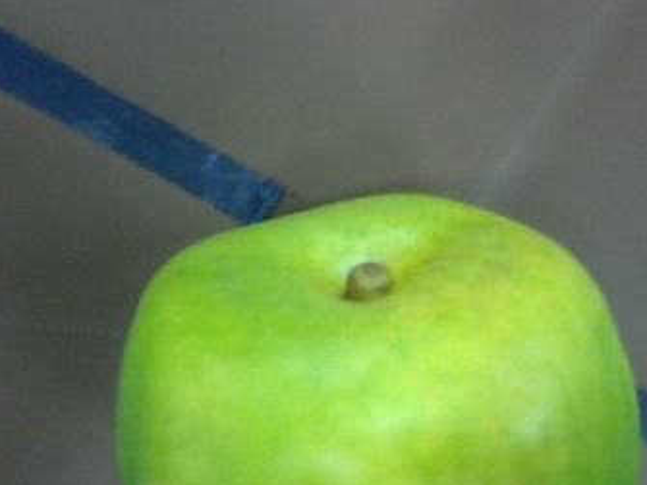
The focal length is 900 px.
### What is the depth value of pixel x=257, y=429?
12.6 centimeters

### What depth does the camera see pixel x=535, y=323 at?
13.6 centimeters

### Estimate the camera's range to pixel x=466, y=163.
17.8 centimeters

